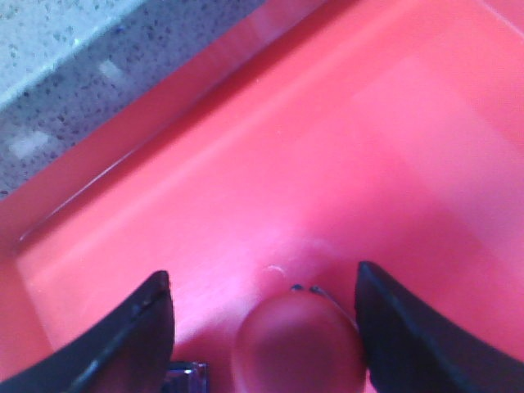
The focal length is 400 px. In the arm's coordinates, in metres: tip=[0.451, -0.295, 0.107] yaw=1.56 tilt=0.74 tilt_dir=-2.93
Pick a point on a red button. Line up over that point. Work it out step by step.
Red button: pixel (300, 345)
Going straight down, the gripper lands at: (269, 297)
Error right in the image ≈ 0.009 m
Error up in the image ≈ -0.012 m
Image right, in the arm's axes = (cos(yaw), sin(yaw)) = (cos(1.56), sin(1.56)) = (0.011, 1.000)
Image up, in the arm's axes = (-sin(yaw), cos(yaw)) = (-1.000, 0.011)
Move = error right × image right + error up × image up = 0.009 × (0.011, 1.000) + (-0.012) × (-1.000, 0.011) = (0.012, 0.009) m
New position = tip + move = (0.451, -0.295) + (0.012, 0.009) = (0.463, -0.286) m
Distance to move = √(0.012² + 0.009²) = 0.015 m
Lined up before the move (within 0.02 m)? 0.015 < 0.02, so yes
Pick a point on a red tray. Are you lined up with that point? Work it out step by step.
Red tray: pixel (343, 163)
Going straight down, the gripper lands at: (269, 297)
Error right in the image ≈ 0.025 m
Error up in the image ≈ 0.070 m
Image right, in the arm's axes = (cos(yaw), sin(yaw)) = (cos(1.56), sin(1.56)) = (0.011, 1.000)
Image up, in the arm's axes = (-sin(yaw), cos(yaw)) = (-1.000, 0.011)
Move = error right × image right + error up × image up = 0.025 × (0.011, 1.000) + 0.070 × (-1.000, 0.011) = (-0.070, 0.026) m
New position = tip + move = (0.451, -0.295) + (-0.070, 0.026) = (0.381, -0.269) m
Distance to move = √((-0.070)² + 0.026²) = 0.075 m
Lined up (within 0.02 m)? 0.075 ≥ 0.02, so no
